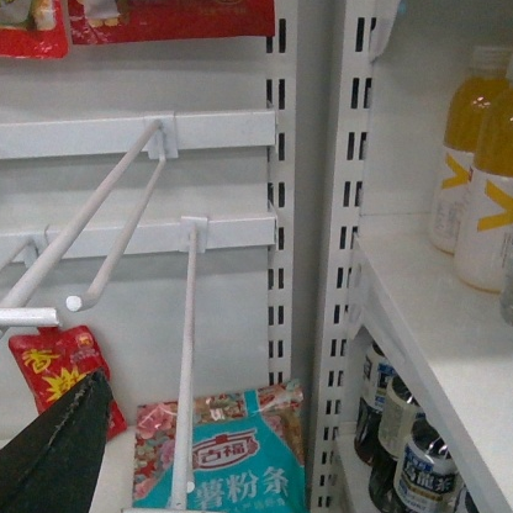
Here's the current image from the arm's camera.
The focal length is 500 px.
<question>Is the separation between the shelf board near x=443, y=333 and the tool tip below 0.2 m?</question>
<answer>no</answer>
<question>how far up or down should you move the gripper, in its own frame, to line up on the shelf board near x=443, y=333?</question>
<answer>0.159 m down</answer>
